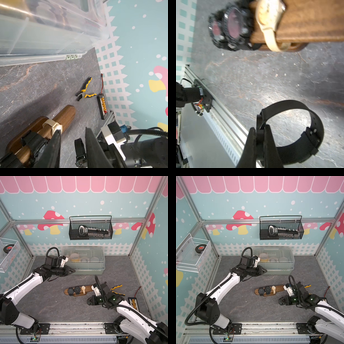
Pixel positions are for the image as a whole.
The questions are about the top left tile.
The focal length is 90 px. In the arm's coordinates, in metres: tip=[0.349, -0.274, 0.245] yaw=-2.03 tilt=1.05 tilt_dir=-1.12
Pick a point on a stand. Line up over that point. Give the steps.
Stand: at (65, 116)
Spot straight below the gripper: (9, 120)
Gap right in the image ≈ 0.118 m
Gap up in the image ≈ 0.007 m
Image right, in the arm's axes = (cos(yaw), sin(yaw)) = (cos(-2.03), sin(-2.03)) = (-0.443, -0.896)
Image up, in the arm's axes = (-sin(yaw), cos(yaw)) = (0.896, -0.443)
Move = gap right * image right + gap up * image up = 0.118 * (-0.443, -0.896) + 0.007 * (0.896, -0.443) = (-0.046, -0.109) m
New position = tip + move = (0.349, -0.274) + (-0.046, -0.109) = (0.303, -0.383) m
Distance to move = sqrt((-0.046)^2 + (-0.109)^2) = 0.118 m
Already lined up (within 0.02 m)? 0.118 >= 0.02, so no
